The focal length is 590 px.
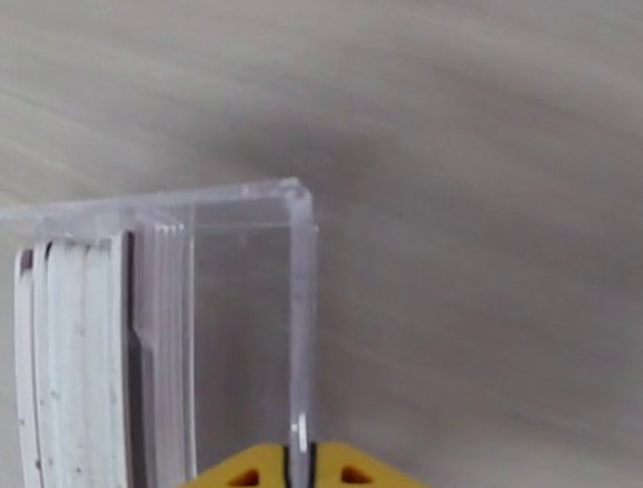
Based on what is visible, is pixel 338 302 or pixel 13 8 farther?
pixel 13 8

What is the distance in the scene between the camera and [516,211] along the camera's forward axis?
0.145m

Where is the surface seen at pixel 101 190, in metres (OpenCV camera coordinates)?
(-0.068, -0.016, 0.171)

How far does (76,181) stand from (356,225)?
9.1 centimetres

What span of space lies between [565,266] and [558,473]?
2.24 inches

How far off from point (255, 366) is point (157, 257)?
0.044 meters

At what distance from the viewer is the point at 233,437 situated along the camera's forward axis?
149mm

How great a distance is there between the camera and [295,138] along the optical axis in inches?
6.24

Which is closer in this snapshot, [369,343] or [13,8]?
[369,343]

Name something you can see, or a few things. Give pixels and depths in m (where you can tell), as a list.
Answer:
- cards (69, 364): 0.118 m
- clear box (160, 337)

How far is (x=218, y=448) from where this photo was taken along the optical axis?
149 mm

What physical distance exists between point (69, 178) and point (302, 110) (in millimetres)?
80

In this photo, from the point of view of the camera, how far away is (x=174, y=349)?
0.396 ft

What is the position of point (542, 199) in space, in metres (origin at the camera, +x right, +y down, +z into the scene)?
(0.058, -0.011, 0.144)

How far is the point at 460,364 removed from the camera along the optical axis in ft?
0.478

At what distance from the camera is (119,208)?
12.1 cm

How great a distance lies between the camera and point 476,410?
0.144m

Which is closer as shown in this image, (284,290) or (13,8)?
(284,290)
